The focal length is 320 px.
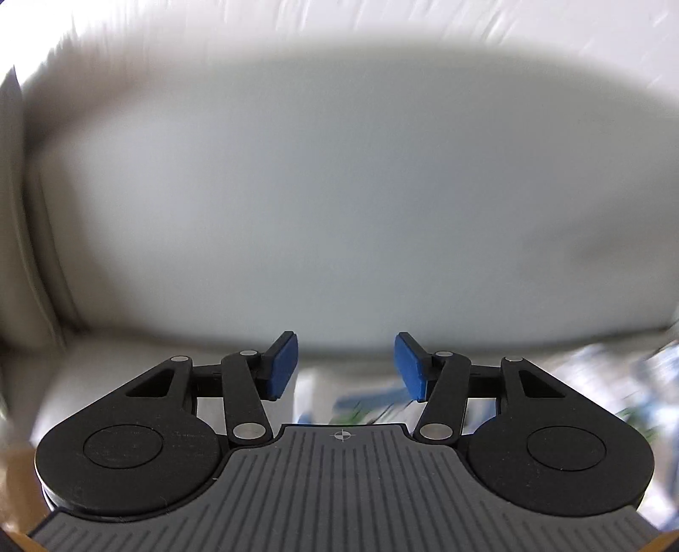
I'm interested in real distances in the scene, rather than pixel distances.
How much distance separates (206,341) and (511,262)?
280 millimetres

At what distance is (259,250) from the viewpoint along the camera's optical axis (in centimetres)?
23.4

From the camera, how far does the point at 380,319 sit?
0.24 meters

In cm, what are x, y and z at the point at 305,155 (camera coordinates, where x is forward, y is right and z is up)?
(19.9, -2.8, 7.6)

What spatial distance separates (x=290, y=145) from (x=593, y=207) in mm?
219

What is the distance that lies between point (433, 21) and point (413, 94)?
5.7cm

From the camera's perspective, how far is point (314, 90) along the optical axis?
0.592ft

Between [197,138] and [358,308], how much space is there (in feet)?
0.59

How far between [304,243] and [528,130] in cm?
17.4

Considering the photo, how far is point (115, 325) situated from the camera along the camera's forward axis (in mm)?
310

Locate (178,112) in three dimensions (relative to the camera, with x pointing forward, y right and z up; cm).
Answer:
(19.9, -13.2, 12.4)

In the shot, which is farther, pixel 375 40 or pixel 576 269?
pixel 576 269

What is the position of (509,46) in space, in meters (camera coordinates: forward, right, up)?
(0.145, 0.104, 0.144)

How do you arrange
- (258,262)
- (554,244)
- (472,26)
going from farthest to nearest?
(258,262) → (554,244) → (472,26)

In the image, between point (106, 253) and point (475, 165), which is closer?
point (475, 165)

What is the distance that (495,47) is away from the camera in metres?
0.15

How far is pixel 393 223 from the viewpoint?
20.7 centimetres

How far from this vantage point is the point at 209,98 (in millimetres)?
192

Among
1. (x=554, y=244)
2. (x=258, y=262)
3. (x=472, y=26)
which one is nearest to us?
(x=472, y=26)

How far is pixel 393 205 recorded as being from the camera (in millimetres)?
202

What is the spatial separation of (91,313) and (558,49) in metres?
0.55

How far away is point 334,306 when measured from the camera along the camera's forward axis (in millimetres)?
242
